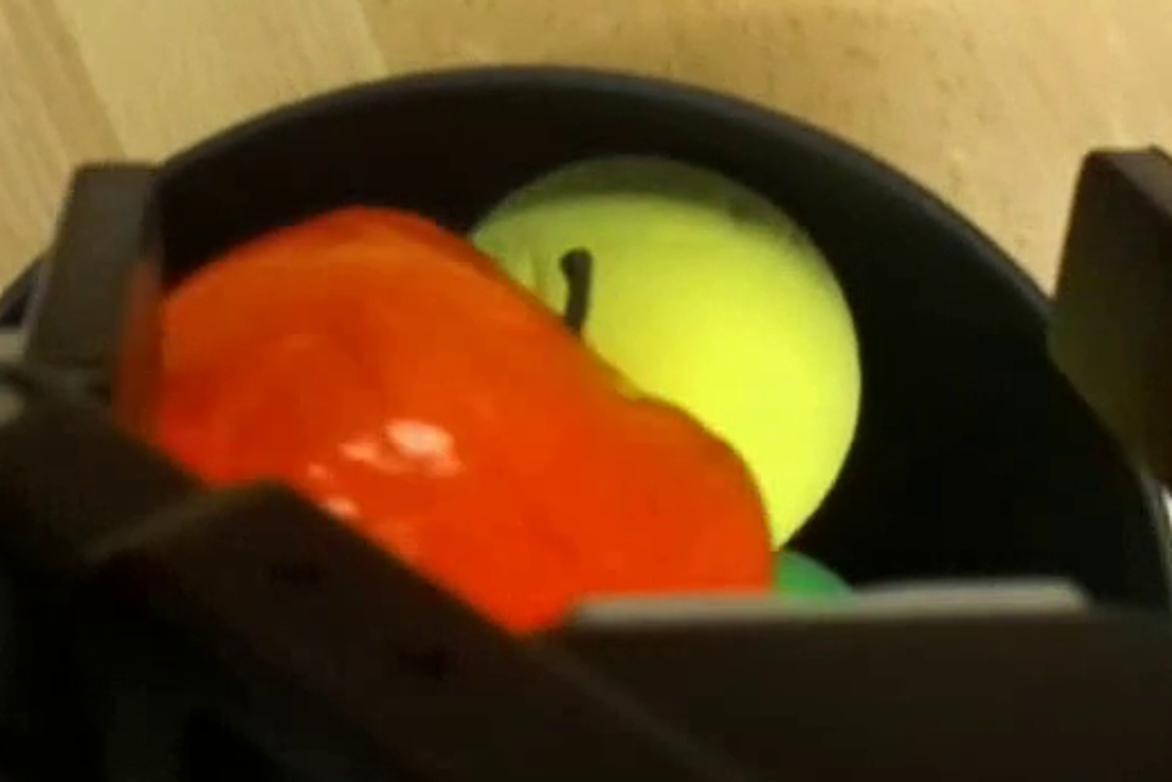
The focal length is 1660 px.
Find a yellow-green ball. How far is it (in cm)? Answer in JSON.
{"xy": [710, 299], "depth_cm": 24.4}
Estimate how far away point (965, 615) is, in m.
0.093
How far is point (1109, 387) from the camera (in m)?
0.150
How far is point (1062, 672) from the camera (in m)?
0.089
